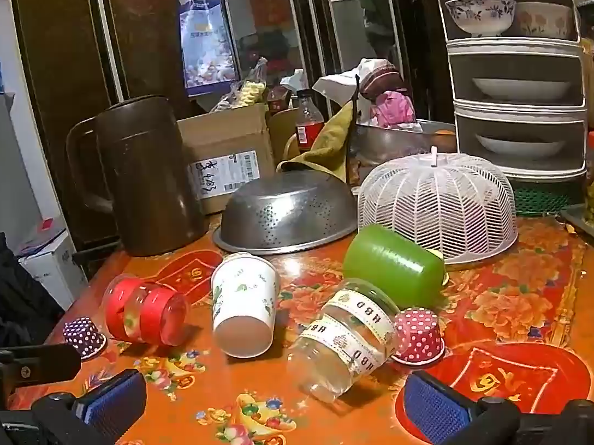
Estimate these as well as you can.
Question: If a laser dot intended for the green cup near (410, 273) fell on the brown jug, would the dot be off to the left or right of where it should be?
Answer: left

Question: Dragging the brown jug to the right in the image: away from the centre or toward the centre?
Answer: toward the centre

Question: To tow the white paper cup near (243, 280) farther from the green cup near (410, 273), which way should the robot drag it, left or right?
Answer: left

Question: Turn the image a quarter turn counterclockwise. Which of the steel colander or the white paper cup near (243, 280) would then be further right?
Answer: the white paper cup

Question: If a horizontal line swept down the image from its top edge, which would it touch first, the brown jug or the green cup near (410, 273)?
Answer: the brown jug

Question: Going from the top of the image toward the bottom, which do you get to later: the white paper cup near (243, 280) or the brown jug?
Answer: the white paper cup

